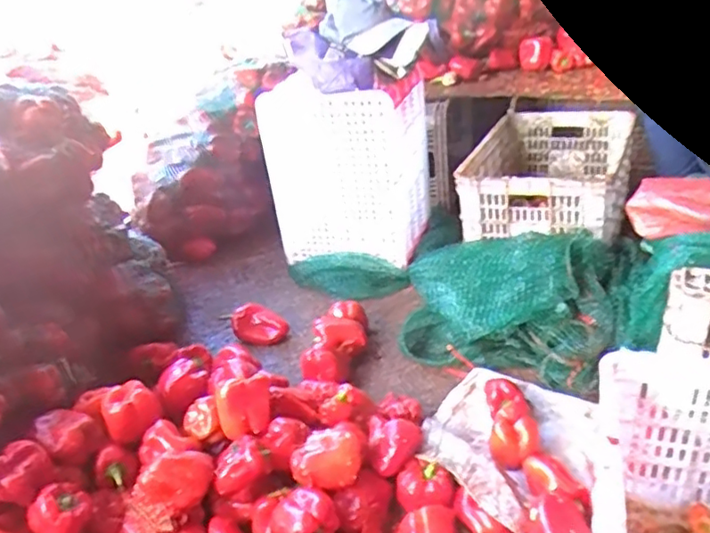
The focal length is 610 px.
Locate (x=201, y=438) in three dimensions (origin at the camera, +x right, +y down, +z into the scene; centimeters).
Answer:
(-25.7, 28.8, 103.0)

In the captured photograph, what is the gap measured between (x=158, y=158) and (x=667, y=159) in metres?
1.483

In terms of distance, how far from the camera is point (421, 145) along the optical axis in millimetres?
1692

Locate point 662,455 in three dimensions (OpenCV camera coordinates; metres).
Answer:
(0.454, 0.280, 0.907)

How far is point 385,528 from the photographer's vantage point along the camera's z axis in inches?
37.89

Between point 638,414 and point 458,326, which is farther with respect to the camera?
point 458,326

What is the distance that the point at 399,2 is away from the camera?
2036 millimetres

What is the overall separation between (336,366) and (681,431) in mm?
624

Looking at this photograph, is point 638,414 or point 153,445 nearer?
point 638,414

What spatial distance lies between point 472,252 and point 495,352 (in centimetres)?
22.6

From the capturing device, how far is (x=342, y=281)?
1.618m

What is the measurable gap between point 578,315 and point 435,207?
0.712m

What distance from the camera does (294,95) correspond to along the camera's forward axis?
1.481 m

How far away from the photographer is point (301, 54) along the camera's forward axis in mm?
1511

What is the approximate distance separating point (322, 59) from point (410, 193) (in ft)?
1.407

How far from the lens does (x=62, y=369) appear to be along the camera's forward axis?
114.7 centimetres

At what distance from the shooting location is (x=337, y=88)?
4.733 feet

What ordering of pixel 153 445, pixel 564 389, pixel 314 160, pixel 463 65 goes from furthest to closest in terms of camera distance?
1. pixel 463 65
2. pixel 314 160
3. pixel 564 389
4. pixel 153 445

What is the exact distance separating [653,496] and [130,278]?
3.740ft

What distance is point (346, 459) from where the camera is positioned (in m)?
0.953

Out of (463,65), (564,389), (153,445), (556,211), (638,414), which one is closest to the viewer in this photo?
(638,414)

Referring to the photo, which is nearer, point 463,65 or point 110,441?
point 110,441

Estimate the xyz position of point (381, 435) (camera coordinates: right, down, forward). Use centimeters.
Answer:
(4.4, 27.8, 101.3)
